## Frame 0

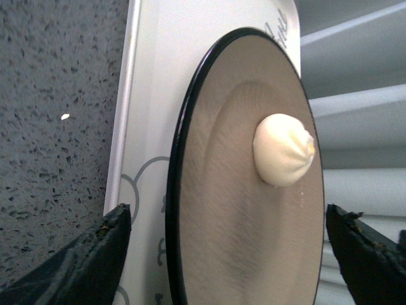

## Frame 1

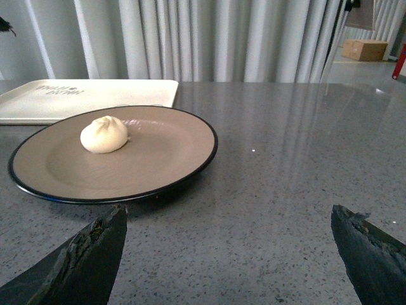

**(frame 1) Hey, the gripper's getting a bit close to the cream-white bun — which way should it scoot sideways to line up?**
Left

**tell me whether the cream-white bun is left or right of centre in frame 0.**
Right

